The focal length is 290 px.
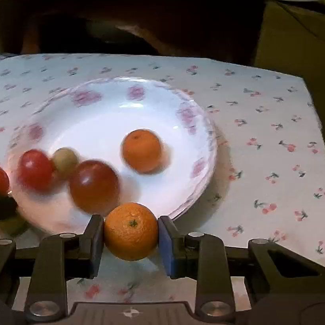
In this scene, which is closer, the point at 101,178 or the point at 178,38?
the point at 101,178

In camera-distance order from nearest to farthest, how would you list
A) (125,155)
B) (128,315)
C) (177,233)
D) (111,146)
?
(128,315), (177,233), (125,155), (111,146)

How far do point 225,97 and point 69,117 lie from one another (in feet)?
0.568

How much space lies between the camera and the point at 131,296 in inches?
7.53

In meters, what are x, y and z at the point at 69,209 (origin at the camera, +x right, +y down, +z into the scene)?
(-0.076, 0.039, 0.230)

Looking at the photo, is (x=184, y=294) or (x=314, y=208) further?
(x=314, y=208)

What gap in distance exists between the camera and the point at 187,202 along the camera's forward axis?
202 millimetres

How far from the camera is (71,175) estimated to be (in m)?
0.214

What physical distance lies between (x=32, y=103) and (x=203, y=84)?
209 millimetres

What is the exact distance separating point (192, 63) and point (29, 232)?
0.276 m

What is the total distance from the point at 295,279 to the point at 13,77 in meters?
0.418

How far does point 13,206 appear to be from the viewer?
0.162 meters

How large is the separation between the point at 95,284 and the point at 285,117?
0.254 metres

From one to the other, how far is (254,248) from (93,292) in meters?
0.147

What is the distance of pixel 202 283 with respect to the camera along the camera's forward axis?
0.070m

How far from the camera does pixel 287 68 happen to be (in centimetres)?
35.3

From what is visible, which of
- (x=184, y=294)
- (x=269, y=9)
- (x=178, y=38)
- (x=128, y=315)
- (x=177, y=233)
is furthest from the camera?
(x=178, y=38)

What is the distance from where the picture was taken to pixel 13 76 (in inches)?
14.59

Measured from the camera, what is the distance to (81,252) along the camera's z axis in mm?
94

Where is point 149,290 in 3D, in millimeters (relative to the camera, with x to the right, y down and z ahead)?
(-8, 90, 194)

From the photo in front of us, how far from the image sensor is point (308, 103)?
1.045ft

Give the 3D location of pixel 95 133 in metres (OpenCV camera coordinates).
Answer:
(-0.066, -0.028, 0.284)

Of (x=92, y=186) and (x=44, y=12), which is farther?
(x=44, y=12)
